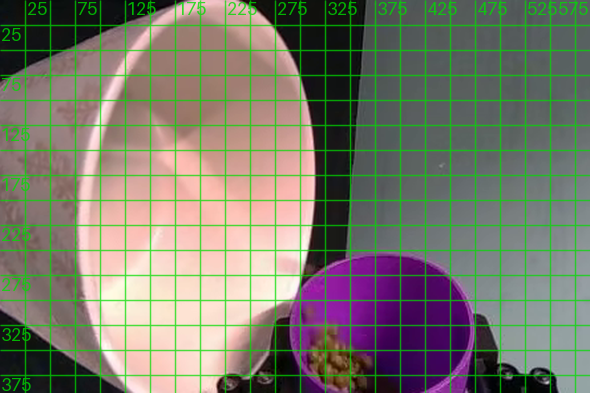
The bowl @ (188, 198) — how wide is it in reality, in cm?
It's about 13.3 centimetres across.
